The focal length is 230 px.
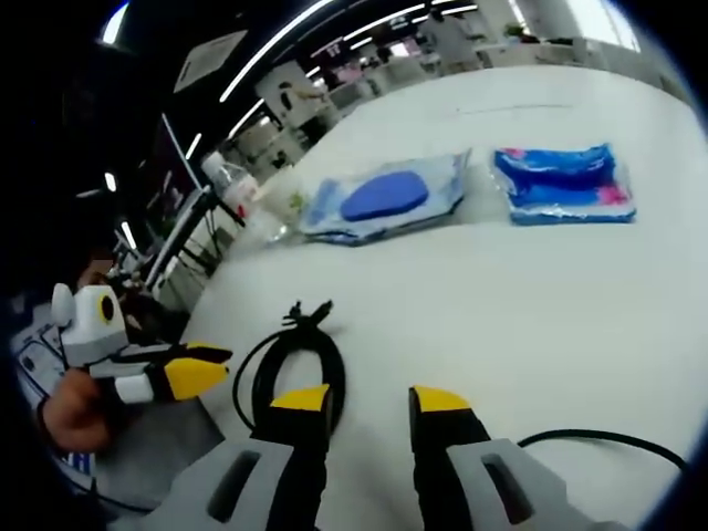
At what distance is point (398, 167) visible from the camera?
0.267 m

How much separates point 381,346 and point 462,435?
3.62 inches

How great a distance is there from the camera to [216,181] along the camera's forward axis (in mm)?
278

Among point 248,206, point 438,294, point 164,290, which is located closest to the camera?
point 438,294

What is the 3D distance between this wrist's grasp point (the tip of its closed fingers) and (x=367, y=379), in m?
0.026

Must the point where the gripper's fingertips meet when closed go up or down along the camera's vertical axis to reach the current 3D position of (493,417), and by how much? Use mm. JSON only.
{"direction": "down", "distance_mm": 20}

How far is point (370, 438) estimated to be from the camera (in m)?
0.120

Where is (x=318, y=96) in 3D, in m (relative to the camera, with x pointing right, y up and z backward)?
(-0.595, 2.310, -2.306)

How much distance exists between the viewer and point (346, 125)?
2.326 ft

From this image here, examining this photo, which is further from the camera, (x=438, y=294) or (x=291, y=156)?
(x=291, y=156)

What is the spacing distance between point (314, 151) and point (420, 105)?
373 millimetres

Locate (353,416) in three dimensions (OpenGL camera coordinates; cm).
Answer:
(-0.7, -9.3, -13.5)

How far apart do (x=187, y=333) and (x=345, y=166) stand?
48.0cm

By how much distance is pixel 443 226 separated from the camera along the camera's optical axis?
0.193 meters

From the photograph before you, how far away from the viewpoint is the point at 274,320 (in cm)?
23.7

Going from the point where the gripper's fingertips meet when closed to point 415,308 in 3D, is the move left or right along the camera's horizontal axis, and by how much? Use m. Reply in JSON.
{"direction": "right", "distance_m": 0.025}

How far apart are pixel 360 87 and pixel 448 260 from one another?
2975mm

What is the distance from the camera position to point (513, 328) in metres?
0.116

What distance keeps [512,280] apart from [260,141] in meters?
4.711

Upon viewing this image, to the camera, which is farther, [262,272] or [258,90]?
[258,90]

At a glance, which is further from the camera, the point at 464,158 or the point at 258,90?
the point at 258,90

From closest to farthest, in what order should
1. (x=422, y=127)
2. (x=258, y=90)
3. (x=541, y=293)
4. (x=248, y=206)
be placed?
(x=541, y=293)
(x=248, y=206)
(x=422, y=127)
(x=258, y=90)

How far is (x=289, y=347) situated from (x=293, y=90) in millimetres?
3319

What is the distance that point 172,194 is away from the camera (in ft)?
1.524

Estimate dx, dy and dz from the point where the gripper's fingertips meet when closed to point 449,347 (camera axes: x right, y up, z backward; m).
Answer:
(0.041, 0.012, -0.003)

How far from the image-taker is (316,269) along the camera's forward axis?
25.1 centimetres

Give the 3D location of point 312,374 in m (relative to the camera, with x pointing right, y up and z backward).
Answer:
(-0.041, -0.078, -0.172)
